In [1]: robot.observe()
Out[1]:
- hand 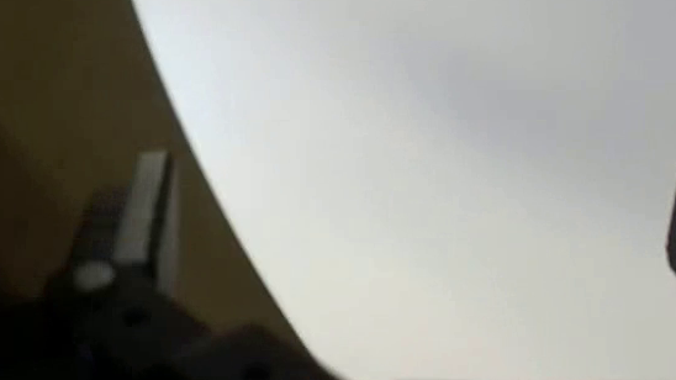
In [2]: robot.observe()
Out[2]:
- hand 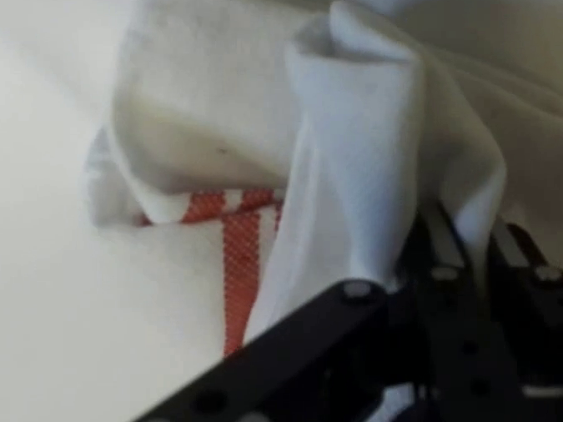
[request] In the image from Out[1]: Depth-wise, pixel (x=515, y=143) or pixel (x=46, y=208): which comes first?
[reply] Pixel (x=515, y=143)
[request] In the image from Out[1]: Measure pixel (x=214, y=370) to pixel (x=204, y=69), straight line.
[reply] Around 23.8 cm
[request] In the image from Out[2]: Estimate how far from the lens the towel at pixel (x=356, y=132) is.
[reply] Around 14.0 cm
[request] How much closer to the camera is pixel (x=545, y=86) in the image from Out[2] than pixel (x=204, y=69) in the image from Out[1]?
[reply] 15.4 cm
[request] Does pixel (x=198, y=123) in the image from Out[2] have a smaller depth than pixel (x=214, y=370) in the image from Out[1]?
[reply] Nope
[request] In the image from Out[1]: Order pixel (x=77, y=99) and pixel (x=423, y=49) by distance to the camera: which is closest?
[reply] Pixel (x=423, y=49)
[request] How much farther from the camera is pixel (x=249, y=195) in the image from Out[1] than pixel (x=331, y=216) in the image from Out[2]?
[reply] 18.4 cm
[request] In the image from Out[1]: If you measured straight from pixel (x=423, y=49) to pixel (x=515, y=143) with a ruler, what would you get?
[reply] Around 4.3 cm
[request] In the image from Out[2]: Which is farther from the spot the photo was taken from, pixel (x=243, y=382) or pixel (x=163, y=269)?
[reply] Pixel (x=163, y=269)
